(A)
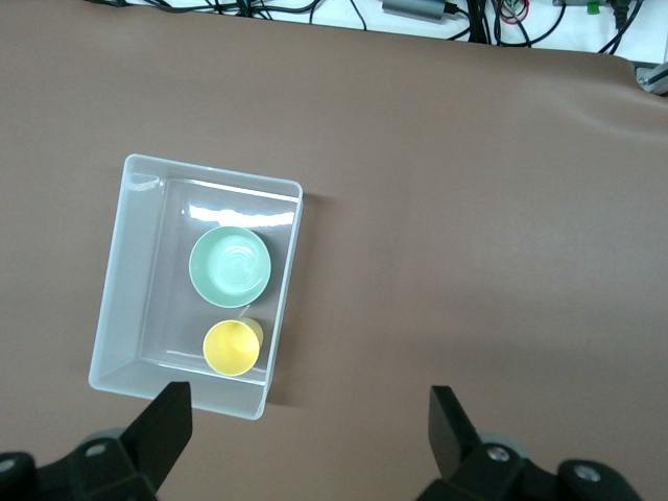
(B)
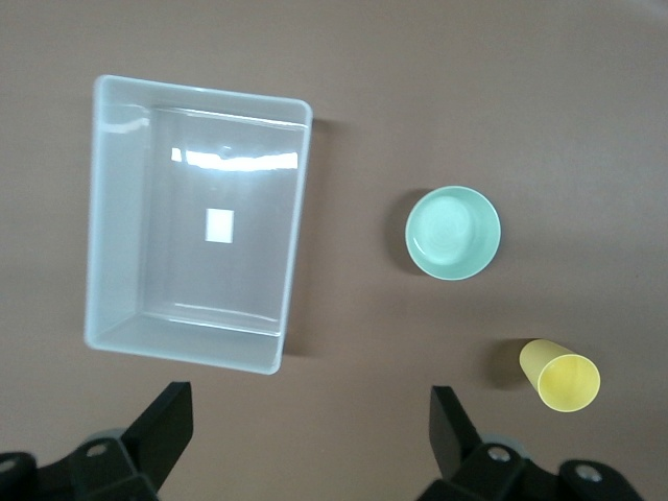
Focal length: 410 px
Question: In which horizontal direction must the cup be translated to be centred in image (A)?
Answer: right

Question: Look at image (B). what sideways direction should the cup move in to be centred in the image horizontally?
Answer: left

